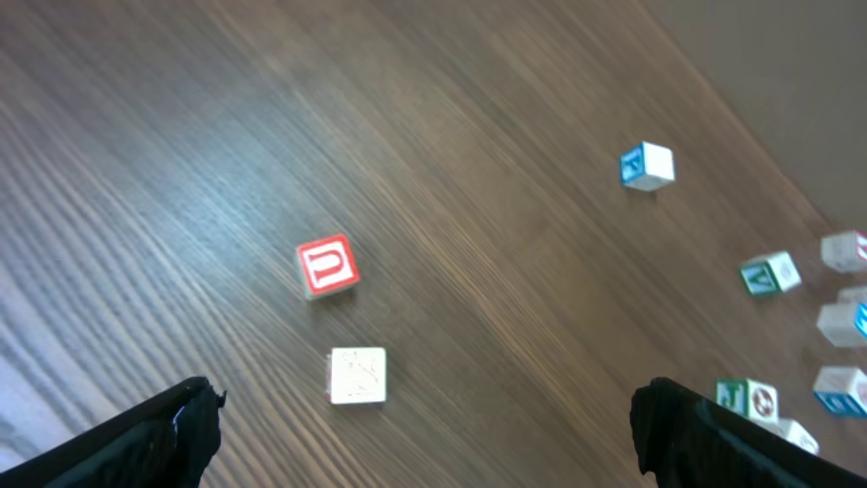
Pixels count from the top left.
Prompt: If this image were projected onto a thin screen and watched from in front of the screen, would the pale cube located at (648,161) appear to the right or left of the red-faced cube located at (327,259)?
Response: right

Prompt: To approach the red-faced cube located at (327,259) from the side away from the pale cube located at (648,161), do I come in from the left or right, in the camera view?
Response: left

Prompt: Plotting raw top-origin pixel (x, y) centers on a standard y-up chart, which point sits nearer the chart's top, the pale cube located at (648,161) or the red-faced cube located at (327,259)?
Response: the red-faced cube

